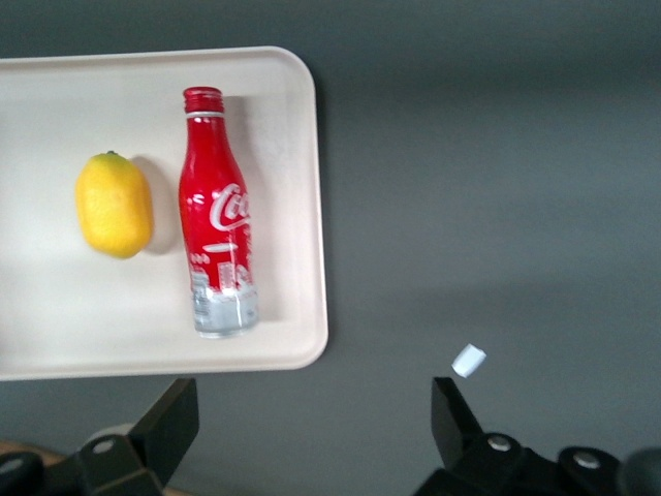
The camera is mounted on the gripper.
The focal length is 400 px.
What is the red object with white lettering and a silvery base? It is a Coca-Cola bottle.
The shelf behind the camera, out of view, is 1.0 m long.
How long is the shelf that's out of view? The shelf is 1.0 m long.
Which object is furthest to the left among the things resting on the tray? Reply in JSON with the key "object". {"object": "lemon"}
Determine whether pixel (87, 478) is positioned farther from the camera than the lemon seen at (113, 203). No
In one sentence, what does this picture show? A pale tray holding a yellow lemon and a red Coca-Cola bottle rests on a grey surface, with a small white piece lying beside it and black gripper fingers at the bottom edge.
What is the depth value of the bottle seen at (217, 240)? 28.8 cm
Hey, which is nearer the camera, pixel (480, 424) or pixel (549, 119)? Pixel (549, 119)
